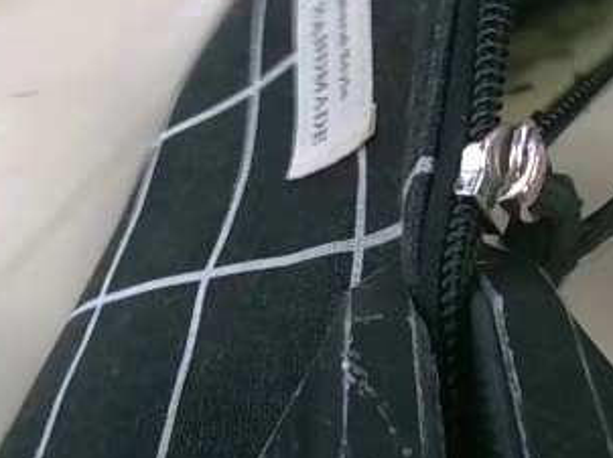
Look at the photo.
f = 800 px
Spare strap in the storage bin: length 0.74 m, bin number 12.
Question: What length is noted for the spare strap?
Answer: The spare strap is noted as 0.74 m long.

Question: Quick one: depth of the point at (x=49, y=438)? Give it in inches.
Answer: Roughly 6.1 in.

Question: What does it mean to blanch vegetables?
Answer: Boil briefly, then chill in ice water

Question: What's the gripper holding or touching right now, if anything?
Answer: I can't make out a gripper in this view, so I can't tell if it's holding or touching anything.

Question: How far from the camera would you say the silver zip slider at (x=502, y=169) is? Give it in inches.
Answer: Roughly 3.3 in.

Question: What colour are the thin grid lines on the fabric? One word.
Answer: White

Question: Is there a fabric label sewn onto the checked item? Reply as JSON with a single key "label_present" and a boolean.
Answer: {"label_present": true}

